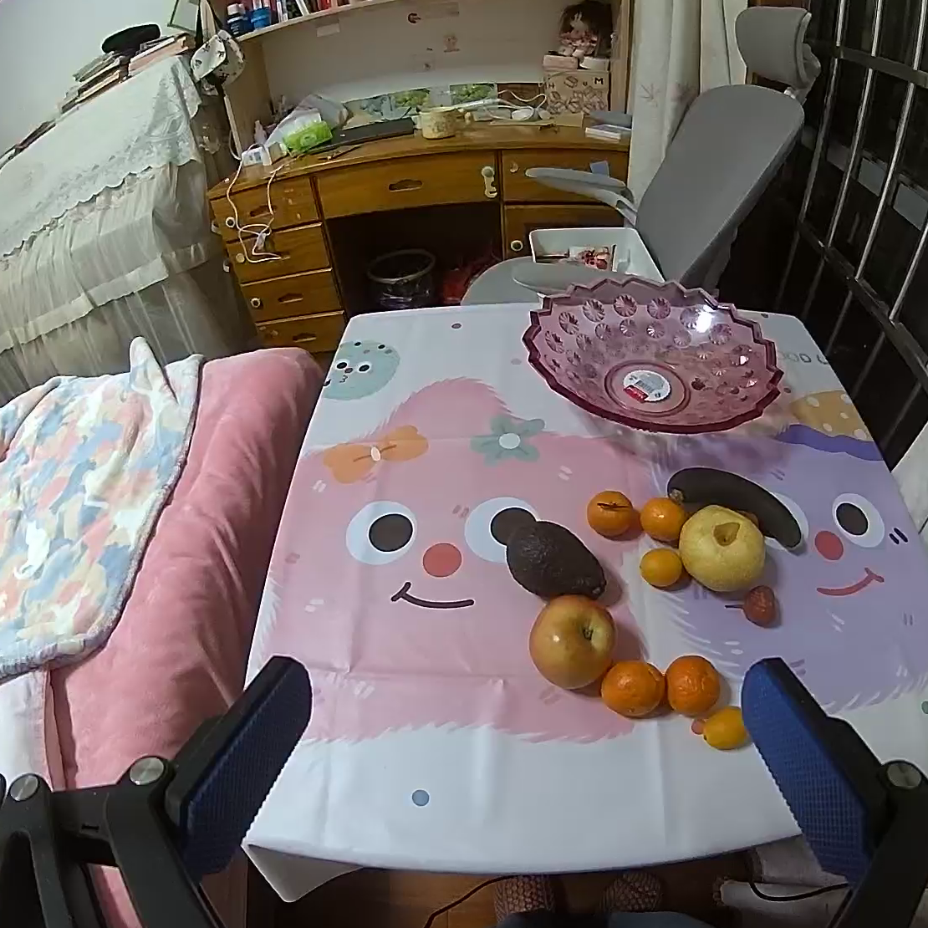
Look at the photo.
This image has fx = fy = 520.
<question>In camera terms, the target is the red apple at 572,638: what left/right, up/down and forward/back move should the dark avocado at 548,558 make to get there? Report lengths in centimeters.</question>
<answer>right 1.4cm; down 5.1cm; back 4.3cm</answer>
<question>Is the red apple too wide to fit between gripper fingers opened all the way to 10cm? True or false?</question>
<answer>false</answer>
